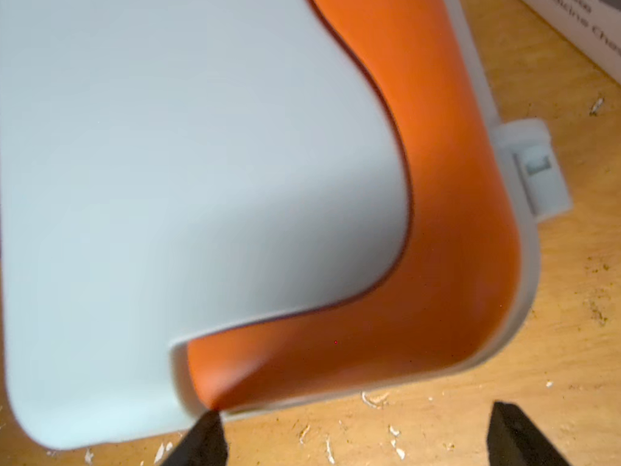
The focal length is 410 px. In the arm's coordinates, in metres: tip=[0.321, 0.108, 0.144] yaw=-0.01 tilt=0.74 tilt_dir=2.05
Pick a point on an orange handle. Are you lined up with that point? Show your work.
Orange handle: pixel (397, 118)
Spot straight below the gripper: (452, 342)
Offset right in the picture: about 0.015 m, ignoring height (the point only appears left of the landing spot because of the viewpoint)
Offset up in the picture: about 0.063 m
Picture right, in the arm's axes = (cos(yaw), sin(yaw)) = (cos(-0.01), sin(-0.01)) = (1.000, -0.010)
Picture up, in the arm's axes = (-sin(yaw), cos(yaw)) = (0.010, 1.000)
Move = offset right * picture right + offset up * picture up = 0.015 * (1.000, -0.010) + 0.063 * (0.010, 1.000) = (0.016, 0.063) m
New position = tip + move = (0.321, 0.108) + (0.016, 0.063) = (0.337, 0.171) m
Length of the move = sqrt(0.016^2 + 0.063^2) = 0.065 m
Lined up (within 0.02 m)? 0.065 >= 0.02, so no
